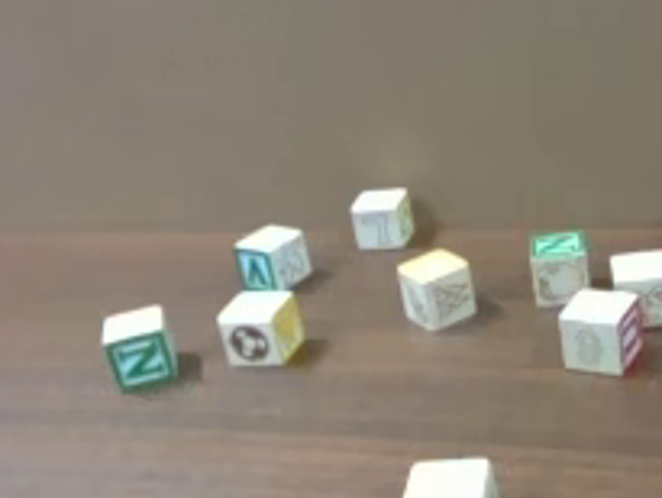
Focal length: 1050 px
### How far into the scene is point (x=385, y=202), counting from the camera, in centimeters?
Close to 66.8 centimeters.

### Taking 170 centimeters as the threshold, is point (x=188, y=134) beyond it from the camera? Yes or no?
no

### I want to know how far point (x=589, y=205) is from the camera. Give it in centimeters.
64.1 centimeters from the camera.

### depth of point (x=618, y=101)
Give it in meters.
I'd say 0.603 meters.

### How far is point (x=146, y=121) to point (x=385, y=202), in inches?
It's about 7.6 inches.

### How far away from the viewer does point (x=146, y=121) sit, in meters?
Approximately 0.762 meters.

